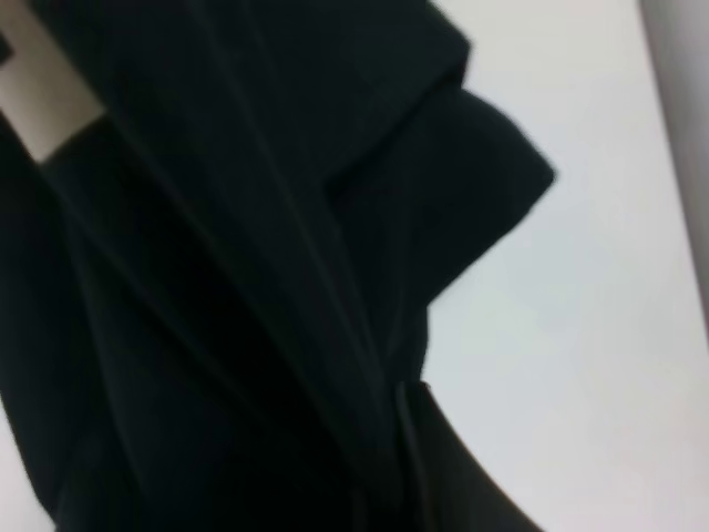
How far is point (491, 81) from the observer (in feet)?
0.869

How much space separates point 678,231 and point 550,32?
136 millimetres

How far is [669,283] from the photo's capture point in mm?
352

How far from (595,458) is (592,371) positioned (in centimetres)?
4.8

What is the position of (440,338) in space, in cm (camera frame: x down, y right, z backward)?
(2.9, 3.4, -27.2)

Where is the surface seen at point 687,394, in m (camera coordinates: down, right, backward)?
(0.071, 0.184, -0.380)

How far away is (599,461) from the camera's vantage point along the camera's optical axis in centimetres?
34.6

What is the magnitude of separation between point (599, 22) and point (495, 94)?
67mm

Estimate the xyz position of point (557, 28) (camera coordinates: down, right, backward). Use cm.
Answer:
(-9.8, 8.2, -27.9)

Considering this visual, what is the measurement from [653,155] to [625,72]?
0.150 ft

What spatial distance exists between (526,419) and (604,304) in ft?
0.224

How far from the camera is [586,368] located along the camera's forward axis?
32.7 cm

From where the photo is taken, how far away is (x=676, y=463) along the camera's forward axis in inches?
15.18

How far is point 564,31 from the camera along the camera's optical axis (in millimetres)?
282

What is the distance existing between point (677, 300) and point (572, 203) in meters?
0.104

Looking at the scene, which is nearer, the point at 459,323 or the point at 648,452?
the point at 459,323

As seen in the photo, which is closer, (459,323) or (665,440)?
(459,323)

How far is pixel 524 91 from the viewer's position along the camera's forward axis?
275 mm

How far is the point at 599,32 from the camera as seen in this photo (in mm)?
293

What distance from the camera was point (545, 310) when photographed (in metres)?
0.304

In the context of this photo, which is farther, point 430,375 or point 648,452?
point 648,452
